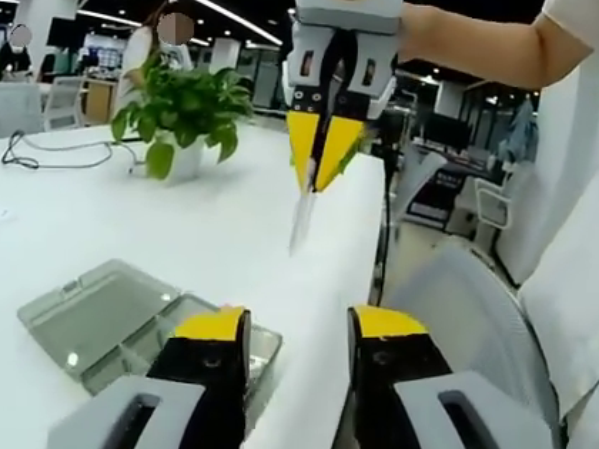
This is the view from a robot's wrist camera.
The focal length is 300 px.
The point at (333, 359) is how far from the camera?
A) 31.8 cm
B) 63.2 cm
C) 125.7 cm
A) 31.8 cm
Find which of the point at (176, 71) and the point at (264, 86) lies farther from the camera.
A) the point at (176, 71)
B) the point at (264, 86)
B) the point at (264, 86)
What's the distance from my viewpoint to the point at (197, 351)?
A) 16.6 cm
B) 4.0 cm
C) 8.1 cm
C) 8.1 cm
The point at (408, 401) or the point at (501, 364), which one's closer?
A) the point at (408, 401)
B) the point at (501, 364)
A) the point at (408, 401)
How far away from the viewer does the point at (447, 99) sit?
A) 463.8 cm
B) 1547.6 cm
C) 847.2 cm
A) 463.8 cm
